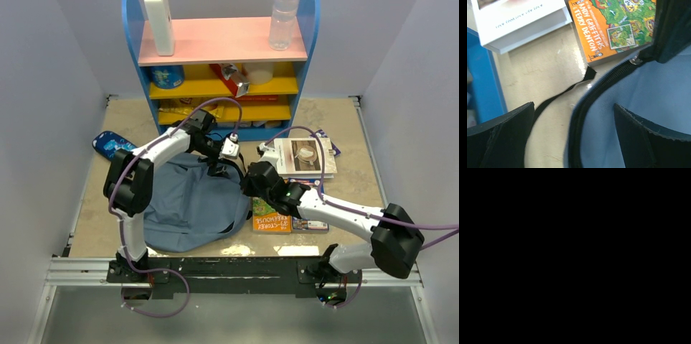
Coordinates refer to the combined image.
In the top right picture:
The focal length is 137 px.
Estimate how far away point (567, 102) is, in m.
0.25
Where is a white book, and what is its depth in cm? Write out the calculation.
Location: (519, 24)
Opposite edges: (476, 26), (561, 26)
Size in the image = 561 − 476 = 85 px
Physical size ≈ 14.3 cm
Distance = focal length × physical size / size in the image = 137 × 14.3 / 85 = 23.0 cm
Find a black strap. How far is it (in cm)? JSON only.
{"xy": [549, 100], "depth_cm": 25.9}
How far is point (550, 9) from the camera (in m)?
0.20
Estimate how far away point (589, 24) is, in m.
0.24
